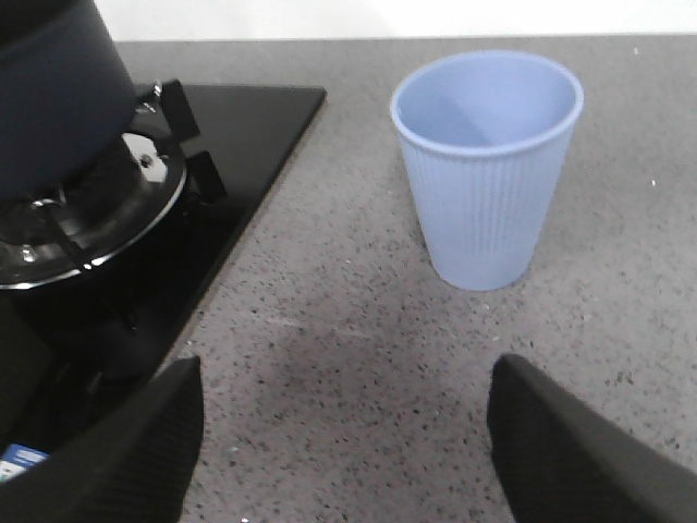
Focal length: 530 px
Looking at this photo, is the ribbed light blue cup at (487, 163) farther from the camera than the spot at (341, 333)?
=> No
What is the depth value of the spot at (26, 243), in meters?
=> 0.357m
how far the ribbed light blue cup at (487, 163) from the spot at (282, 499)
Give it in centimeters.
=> 17.0cm
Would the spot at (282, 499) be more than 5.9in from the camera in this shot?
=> Yes
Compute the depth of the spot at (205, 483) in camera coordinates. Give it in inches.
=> 9.8in
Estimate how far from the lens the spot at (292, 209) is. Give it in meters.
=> 0.375m
